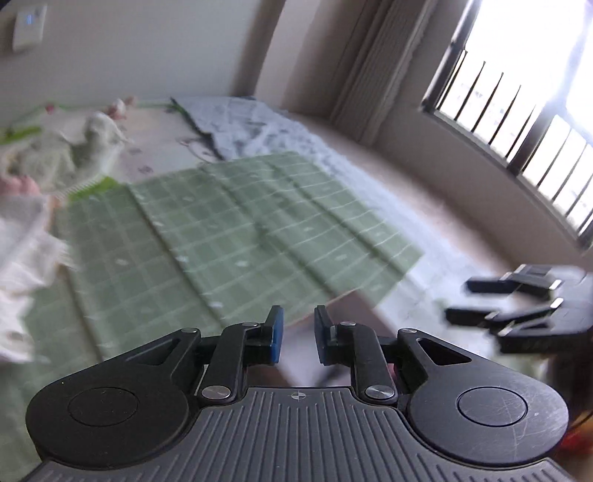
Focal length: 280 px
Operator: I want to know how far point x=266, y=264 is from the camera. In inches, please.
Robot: 19.3 in.
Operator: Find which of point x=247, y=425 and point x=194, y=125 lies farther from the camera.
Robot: Point x=194, y=125.
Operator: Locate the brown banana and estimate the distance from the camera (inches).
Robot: There isn't a brown banana in this view.
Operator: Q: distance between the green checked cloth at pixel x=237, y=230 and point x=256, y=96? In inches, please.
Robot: 41.6 in.
